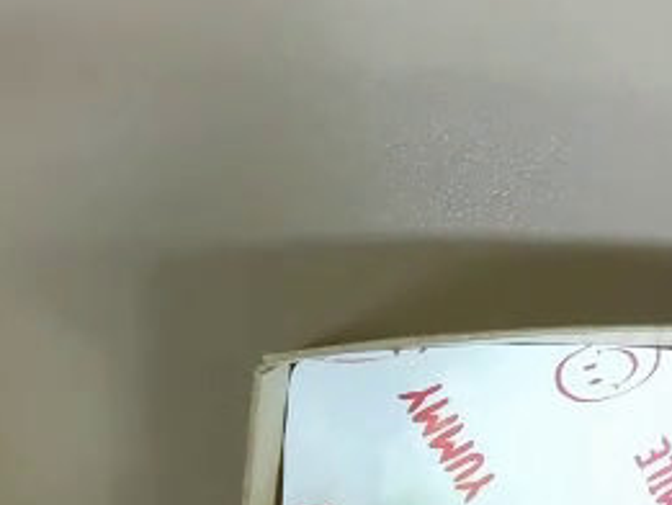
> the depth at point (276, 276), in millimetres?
141 mm
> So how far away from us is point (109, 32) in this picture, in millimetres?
128 mm
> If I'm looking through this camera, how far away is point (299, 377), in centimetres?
13.8 cm
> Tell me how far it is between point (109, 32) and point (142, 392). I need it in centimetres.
5.5 cm
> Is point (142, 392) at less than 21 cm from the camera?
yep
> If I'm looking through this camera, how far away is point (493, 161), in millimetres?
142 mm
